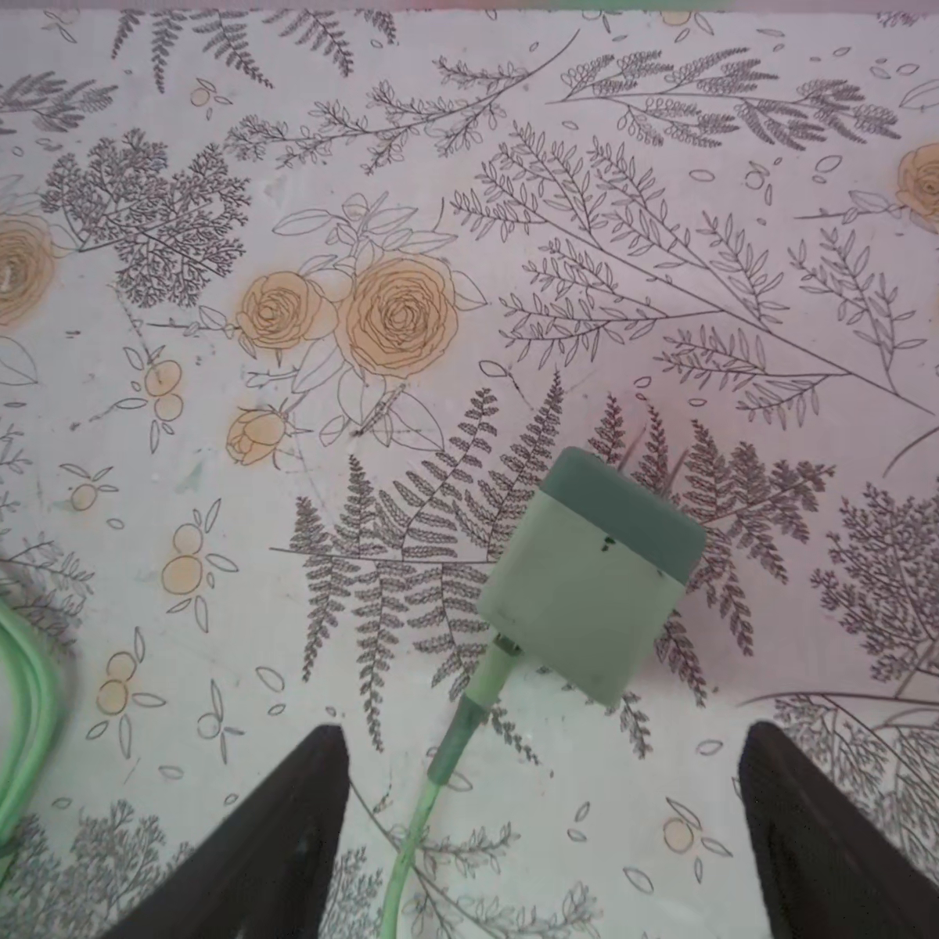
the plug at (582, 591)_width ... 4.0 cm
